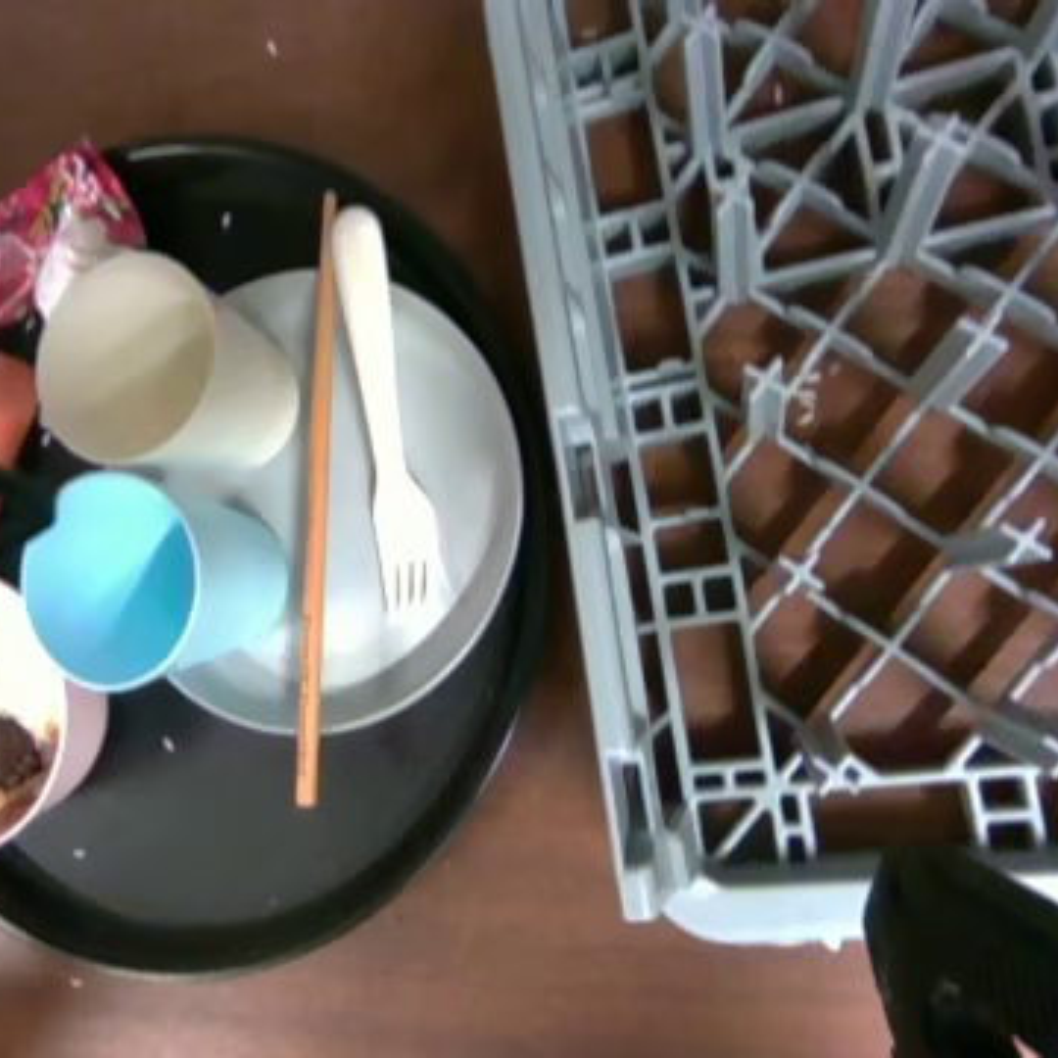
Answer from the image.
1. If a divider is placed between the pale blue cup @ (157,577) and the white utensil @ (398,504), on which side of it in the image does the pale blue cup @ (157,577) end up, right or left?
Left
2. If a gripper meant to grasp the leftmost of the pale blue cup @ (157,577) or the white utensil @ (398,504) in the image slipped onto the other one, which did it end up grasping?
The white utensil
